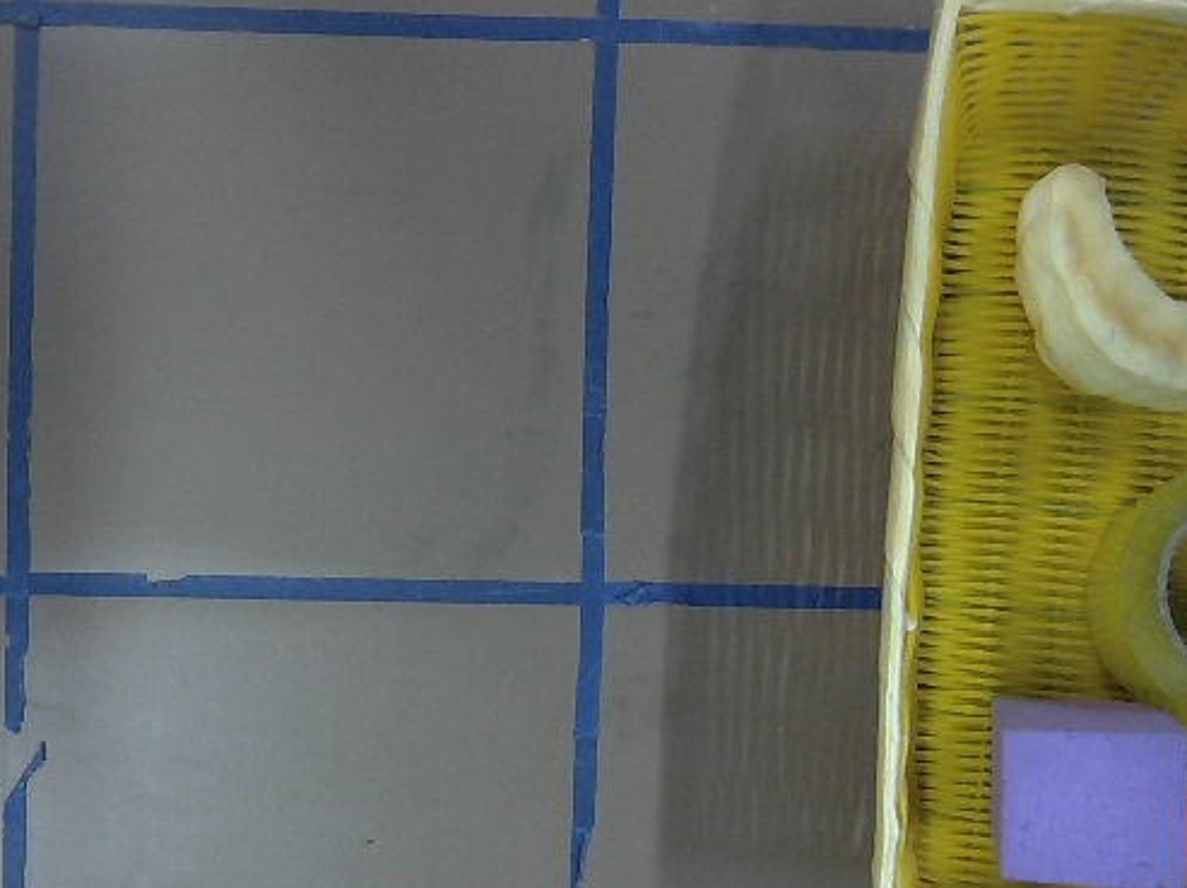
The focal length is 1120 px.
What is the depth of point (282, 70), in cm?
46.5
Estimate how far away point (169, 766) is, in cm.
47.9
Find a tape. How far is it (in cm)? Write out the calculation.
Position in the image: (1137, 638)
Opposite edges: (1159, 489), (1159, 706)
Size in the image = 706 - 489 = 217 px
Physical size ~ 8.3 cm
Distance from the camera = focal length * physical size / size in the image = 1120 * 8.3 / 217 = 42.8 cm
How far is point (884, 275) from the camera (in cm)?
47.4
